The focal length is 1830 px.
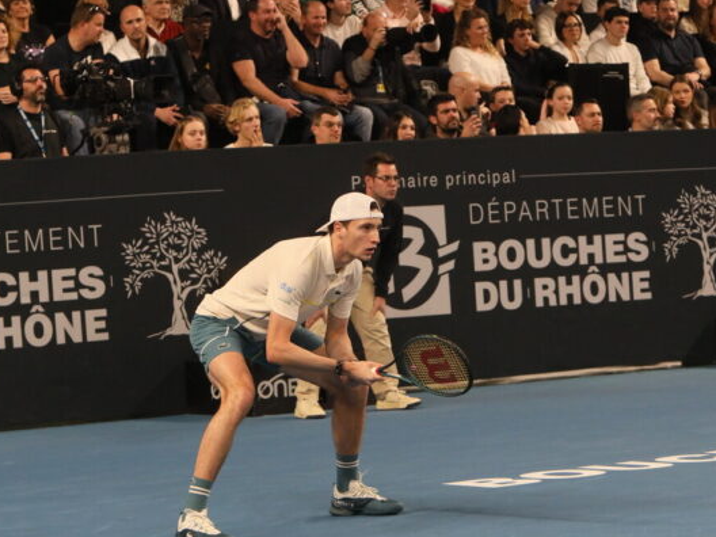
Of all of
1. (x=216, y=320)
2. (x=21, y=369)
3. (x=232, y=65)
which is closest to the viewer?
(x=216, y=320)

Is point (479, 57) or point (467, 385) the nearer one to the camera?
point (467, 385)

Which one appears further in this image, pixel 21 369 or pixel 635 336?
pixel 635 336

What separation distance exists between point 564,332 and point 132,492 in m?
6.31

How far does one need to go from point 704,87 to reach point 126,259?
320 inches

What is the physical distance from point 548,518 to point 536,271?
22.4 feet

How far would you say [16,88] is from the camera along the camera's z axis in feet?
49.6

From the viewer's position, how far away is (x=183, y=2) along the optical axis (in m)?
18.0

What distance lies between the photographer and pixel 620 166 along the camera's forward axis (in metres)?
16.2

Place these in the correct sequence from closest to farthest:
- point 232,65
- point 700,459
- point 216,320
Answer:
point 216,320, point 700,459, point 232,65

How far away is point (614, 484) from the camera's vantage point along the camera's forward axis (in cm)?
1018

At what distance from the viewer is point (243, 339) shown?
30.1 ft

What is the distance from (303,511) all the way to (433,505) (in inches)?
27.2

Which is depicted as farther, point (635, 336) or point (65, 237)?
point (635, 336)

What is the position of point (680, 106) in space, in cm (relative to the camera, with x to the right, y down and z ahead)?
(322, -162, 1838)

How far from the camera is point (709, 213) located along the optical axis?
54.8ft

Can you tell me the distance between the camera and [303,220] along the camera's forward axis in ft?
48.2

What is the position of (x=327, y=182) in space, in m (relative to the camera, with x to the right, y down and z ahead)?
(-0.25, -0.70, 14.78)

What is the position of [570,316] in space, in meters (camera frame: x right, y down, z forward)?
(1.84, 0.42, 15.96)

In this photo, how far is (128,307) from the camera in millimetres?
14012

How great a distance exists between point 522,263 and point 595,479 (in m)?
5.47

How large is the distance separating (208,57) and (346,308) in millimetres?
7473

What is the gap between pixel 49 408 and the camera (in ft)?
45.1
